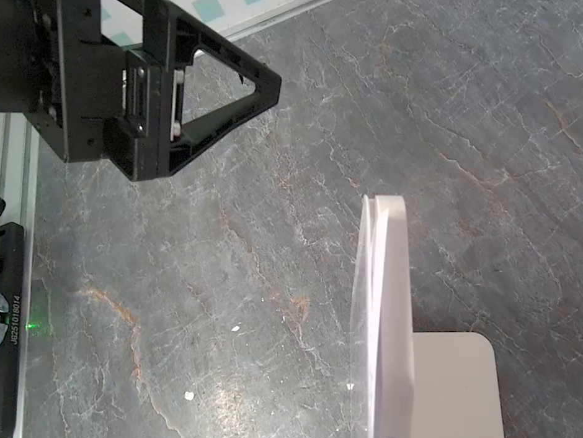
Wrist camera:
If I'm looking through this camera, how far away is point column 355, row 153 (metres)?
0.387 m
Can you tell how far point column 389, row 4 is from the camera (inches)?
17.5 in
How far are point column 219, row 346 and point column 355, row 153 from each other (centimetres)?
19.9 cm
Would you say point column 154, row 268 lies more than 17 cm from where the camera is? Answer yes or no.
Yes
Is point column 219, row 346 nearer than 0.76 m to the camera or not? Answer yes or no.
Yes
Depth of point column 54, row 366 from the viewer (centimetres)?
41.2 cm
